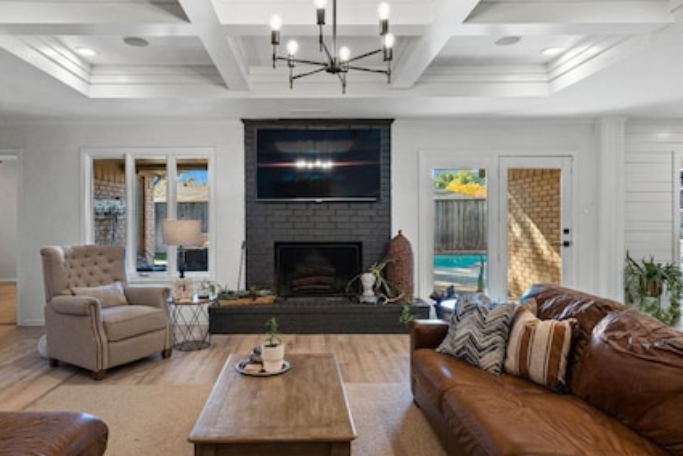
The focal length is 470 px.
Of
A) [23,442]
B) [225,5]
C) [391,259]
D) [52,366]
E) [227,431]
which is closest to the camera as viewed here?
[23,442]

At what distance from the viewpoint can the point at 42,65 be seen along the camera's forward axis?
3478mm

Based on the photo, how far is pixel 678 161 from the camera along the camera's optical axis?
5845 millimetres

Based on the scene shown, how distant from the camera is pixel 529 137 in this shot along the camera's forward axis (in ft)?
19.0

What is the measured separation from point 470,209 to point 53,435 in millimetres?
5004

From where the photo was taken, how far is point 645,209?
5.83m

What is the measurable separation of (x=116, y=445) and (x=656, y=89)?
5080 mm

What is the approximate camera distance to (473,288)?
5.76m

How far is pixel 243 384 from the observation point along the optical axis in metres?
2.35

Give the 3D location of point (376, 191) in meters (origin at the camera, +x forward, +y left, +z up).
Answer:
(5.61, -0.40, 0.43)

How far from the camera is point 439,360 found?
2.77 meters

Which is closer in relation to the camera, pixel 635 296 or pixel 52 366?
pixel 52 366

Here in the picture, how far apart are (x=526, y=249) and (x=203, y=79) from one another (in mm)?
4189

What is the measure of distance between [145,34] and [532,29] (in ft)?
8.14

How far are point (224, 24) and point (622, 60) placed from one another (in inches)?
114

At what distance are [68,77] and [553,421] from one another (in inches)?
167

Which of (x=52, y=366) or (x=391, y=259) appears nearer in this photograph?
(x=52, y=366)

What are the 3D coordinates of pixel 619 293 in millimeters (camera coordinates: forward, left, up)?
(5749, -3209, -754)

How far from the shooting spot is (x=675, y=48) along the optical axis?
3374mm

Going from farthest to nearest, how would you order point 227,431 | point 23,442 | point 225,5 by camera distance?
point 225,5, point 227,431, point 23,442

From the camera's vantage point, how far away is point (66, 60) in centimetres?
382

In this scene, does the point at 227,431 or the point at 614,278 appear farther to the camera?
the point at 614,278

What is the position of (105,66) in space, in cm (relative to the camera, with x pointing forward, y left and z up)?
(426, 221, 150)
